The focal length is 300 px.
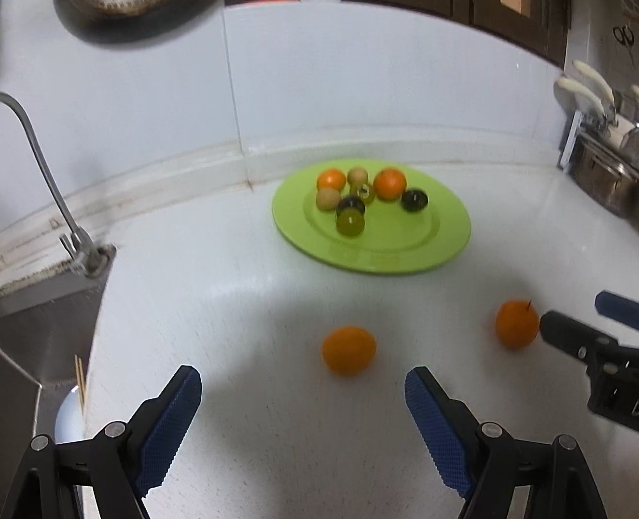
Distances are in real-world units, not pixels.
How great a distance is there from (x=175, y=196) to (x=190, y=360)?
0.252 metres

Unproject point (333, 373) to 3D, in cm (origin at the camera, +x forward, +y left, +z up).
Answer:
(19.5, -1.0, -7.9)

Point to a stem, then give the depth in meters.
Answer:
(529, 305), 0.192 meters

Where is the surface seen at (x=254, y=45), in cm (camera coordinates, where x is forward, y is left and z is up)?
(28.0, 7.2, 25.9)

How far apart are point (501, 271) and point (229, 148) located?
1.175 ft

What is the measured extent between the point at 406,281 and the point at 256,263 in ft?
0.462

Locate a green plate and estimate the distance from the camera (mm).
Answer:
(403,252), 275 mm

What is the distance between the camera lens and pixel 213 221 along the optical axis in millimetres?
332

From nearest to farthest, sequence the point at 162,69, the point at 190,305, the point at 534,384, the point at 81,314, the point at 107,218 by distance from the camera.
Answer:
the point at 534,384
the point at 190,305
the point at 162,69
the point at 81,314
the point at 107,218

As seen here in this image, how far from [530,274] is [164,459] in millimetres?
350

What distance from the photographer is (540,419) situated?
0.155 meters

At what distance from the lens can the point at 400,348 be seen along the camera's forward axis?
209mm

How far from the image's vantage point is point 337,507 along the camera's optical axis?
0.127 m

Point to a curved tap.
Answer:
(41,159)

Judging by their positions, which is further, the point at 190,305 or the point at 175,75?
the point at 175,75

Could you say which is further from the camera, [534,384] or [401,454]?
[534,384]

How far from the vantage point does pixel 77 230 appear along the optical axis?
264 mm

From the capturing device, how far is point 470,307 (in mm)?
236

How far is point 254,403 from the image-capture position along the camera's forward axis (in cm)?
17.8

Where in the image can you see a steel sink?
[7,348]

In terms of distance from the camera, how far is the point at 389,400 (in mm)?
179
